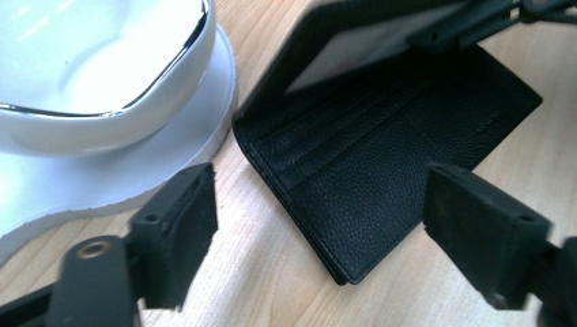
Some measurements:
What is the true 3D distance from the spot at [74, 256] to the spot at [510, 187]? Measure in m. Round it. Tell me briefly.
Between the spot at [74, 256] and the spot at [510, 187], the distance is 0.22 metres.
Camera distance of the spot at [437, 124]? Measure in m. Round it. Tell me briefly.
The depth of the spot at [437, 124] is 0.18 metres.
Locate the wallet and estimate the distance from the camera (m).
[381, 157], 0.17 metres
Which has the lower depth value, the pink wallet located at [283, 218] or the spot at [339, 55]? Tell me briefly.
I can't find the pink wallet in this picture.
